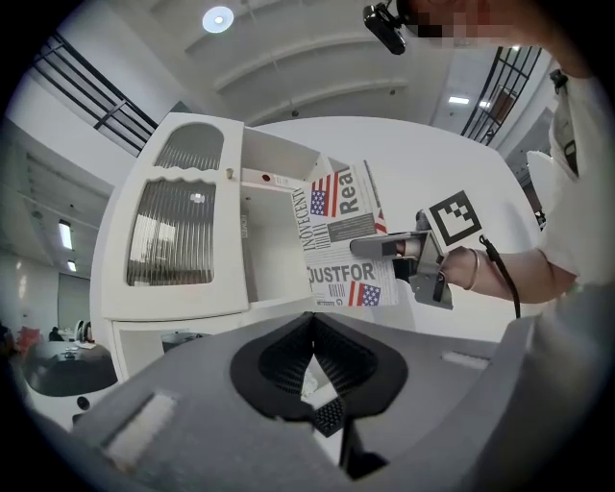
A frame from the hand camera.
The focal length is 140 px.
1. Compare the depth of pixel <207, 128> and pixel <334, 289>. Which is farther?
a. pixel <334, 289>
b. pixel <207, 128>
b
2. What is the depth value of the book near <342, 246>?
a. 0.461m
b. 0.269m
b
3. Work out how far pixel <356, 354> is from the camera's viewpoint.
a. 0.062m
b. 0.040m
c. 0.096m
d. 0.149m
a
4. What is the distance between the camera and pixel <365, 301>?
a. 0.139m
b. 0.261m
c. 0.074m
b
